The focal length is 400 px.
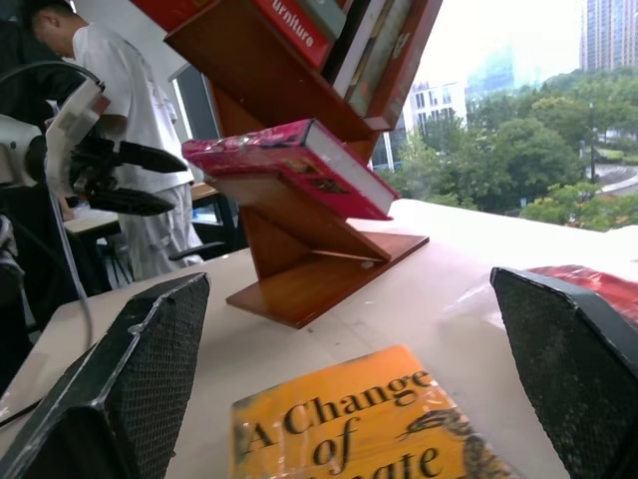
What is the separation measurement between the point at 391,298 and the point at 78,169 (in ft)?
1.133

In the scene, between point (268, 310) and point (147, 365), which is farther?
point (268, 310)

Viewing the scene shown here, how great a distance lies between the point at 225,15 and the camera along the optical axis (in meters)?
0.373

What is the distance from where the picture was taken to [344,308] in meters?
0.429

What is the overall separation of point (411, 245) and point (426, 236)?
51 millimetres

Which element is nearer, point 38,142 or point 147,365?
point 147,365

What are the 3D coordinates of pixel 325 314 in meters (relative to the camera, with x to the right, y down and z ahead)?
(0.013, 0.083, 0.428)

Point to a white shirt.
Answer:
[121,111]

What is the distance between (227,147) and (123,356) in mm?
334

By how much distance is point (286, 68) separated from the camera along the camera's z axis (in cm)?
41.3

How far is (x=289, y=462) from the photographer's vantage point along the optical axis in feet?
0.728

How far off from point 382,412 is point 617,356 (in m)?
0.199

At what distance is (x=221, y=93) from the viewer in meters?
0.514

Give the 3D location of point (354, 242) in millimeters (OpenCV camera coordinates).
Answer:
(51, 4, 495)

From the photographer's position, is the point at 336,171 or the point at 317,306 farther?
the point at 317,306

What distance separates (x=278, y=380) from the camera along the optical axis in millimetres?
333

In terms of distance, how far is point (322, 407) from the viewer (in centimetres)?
25.4

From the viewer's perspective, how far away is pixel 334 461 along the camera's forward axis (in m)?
0.214
